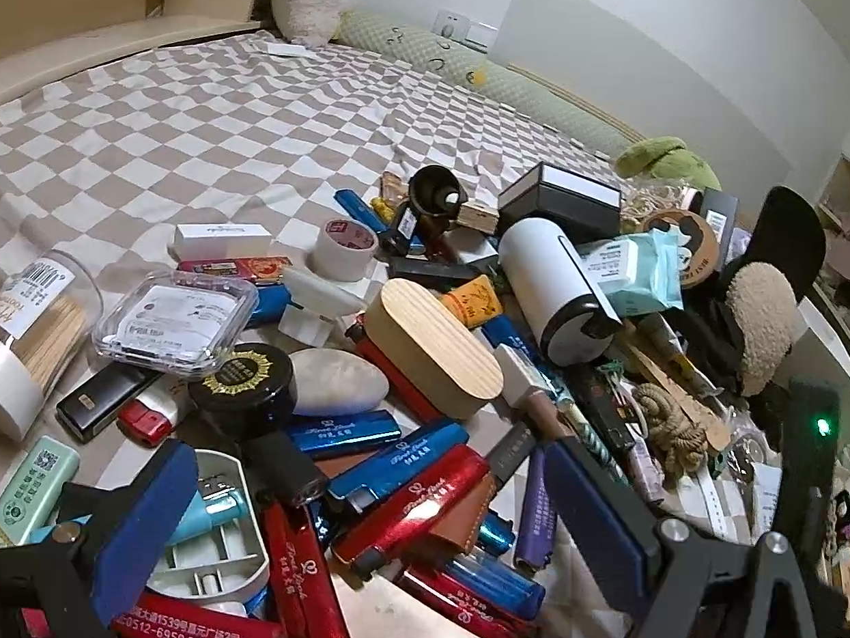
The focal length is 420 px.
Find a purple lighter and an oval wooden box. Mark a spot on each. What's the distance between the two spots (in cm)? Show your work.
Purple lighter: at (536, 509), depth ≈ 20.0 cm
Oval wooden box: at (435, 346), depth ≈ 22.6 cm
Gap across the image ≈ 10.5 cm
Depth gap = 22.6 - 20.0 = 2.6 cm
Distance = √(gap across the image² + depth gap²) = √(10.5² + 2.6²) = 10.8 cm
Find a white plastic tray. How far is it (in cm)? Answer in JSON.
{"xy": [216, 563], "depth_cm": 11.8}
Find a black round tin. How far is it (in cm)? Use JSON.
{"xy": [242, 382], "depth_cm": 17.1}
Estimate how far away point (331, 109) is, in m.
0.530
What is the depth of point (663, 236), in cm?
31.3
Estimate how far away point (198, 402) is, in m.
0.163
